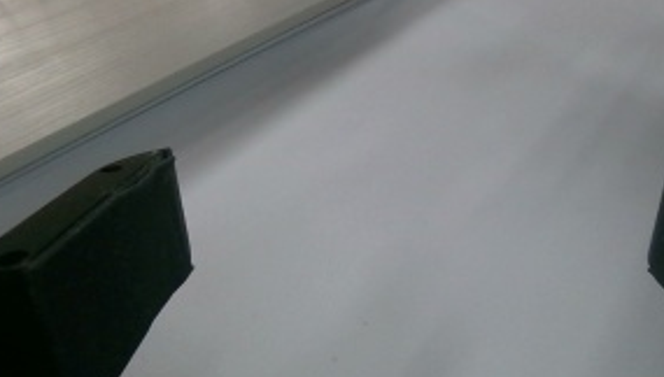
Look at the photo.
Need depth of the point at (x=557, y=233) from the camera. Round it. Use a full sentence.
The point at (x=557, y=233) is at a depth of 23 cm.
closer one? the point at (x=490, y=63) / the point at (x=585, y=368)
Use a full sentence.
Weighing the point at (x=490, y=63) against the point at (x=585, y=368) for camera distance, the nearer is the point at (x=585, y=368).
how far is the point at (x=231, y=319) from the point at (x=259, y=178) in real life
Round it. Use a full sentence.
The Euclidean distance from the point at (x=259, y=178) to the point at (x=231, y=319) measures 8 cm.
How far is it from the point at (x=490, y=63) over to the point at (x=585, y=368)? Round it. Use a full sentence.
The direct distance between the point at (x=490, y=63) and the point at (x=585, y=368) works out to 21 cm.
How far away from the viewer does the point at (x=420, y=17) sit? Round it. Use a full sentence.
Relative to the camera, the point at (x=420, y=17) sits at a depth of 36 cm.
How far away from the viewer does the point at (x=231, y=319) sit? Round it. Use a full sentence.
The range from the camera to the point at (x=231, y=319) is 21 cm.
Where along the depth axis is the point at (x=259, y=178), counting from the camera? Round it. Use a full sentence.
The picture puts the point at (x=259, y=178) at a depth of 26 cm.
